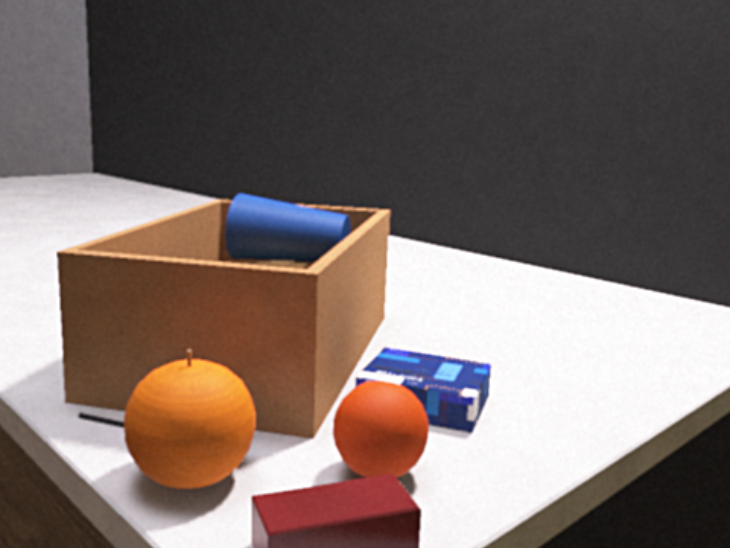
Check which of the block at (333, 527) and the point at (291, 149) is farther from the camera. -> the point at (291, 149)
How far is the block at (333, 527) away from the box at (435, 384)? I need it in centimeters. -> around 19.6 cm
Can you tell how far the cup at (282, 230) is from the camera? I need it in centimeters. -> around 67.2 cm
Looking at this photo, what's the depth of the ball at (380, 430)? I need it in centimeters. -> around 42.4 cm
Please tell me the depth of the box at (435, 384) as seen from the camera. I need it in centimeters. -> around 53.4 cm
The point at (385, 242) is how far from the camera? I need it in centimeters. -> around 74.7 cm
